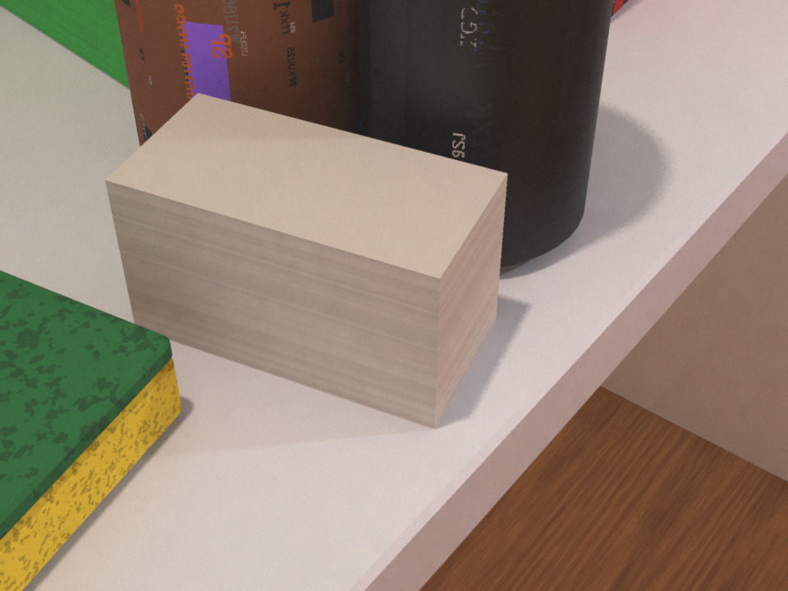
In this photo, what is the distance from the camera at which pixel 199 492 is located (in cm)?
28.4

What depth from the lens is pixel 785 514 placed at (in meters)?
1.300

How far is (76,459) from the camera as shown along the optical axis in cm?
26.4

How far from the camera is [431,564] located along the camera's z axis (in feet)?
0.965

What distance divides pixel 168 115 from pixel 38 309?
8.2 centimetres

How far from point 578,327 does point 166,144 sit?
0.123 meters

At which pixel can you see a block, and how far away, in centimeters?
(312, 253), 27.7 centimeters

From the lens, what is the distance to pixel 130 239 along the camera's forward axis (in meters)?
0.303

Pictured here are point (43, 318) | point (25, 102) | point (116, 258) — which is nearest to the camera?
point (43, 318)

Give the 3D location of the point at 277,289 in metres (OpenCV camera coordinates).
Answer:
(-0.029, -0.002, 0.290)

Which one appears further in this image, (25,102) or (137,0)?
(25,102)

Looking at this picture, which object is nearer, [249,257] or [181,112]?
[249,257]

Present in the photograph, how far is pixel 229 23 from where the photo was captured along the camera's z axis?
0.320m

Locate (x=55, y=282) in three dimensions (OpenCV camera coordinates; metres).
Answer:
(-0.099, -0.004, 0.341)

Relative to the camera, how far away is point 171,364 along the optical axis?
0.290 metres

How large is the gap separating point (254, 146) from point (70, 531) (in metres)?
0.106

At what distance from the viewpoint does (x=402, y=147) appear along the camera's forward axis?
30.3 centimetres
